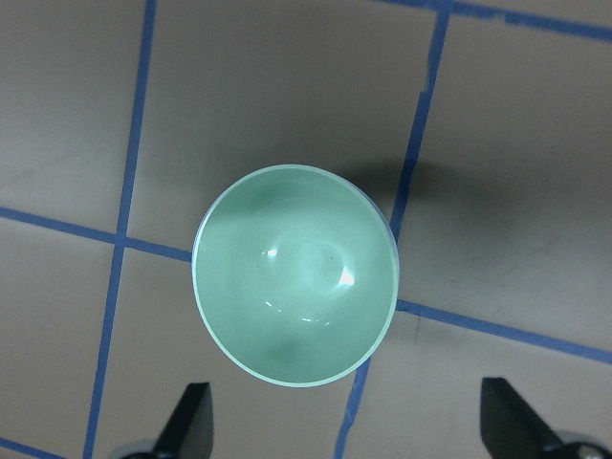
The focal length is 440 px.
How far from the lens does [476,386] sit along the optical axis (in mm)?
387

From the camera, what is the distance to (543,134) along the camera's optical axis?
14.15 inches

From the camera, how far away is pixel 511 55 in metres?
0.355

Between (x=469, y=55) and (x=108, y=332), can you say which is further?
(x=108, y=332)

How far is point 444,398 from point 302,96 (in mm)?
295

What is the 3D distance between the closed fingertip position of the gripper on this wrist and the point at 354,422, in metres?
0.278

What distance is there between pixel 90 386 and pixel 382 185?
34.3cm

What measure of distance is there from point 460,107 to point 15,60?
0.398 m

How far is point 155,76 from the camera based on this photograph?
15.44 inches

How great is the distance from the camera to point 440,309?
38.5 cm

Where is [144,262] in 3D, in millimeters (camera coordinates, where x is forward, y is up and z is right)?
(415, -32, -155)

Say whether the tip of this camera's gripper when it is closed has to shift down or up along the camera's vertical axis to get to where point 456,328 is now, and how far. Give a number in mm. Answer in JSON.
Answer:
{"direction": "down", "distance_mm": 29}

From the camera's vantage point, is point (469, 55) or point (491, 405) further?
point (469, 55)

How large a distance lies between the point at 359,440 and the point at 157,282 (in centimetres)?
23.9

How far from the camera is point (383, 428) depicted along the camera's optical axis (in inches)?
16.00

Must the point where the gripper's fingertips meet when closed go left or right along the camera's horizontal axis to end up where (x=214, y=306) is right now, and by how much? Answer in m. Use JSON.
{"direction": "left", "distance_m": 0.085}

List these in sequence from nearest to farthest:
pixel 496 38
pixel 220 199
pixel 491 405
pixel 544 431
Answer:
pixel 544 431, pixel 491 405, pixel 220 199, pixel 496 38

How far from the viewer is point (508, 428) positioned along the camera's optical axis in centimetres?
12.6

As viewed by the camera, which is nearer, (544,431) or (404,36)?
(544,431)

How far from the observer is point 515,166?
1.197 feet

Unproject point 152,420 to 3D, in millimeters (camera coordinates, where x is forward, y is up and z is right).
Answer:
(433, -188, -154)

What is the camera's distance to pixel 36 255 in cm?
42.2

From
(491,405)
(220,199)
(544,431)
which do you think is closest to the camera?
(544,431)

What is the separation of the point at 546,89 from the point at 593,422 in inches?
11.28

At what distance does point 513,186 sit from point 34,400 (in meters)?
0.496

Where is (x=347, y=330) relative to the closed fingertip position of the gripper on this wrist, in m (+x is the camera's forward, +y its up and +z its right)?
(0.190, -0.022, 0.018)

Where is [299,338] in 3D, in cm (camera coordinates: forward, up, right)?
(36.2, -9.0, -0.9)
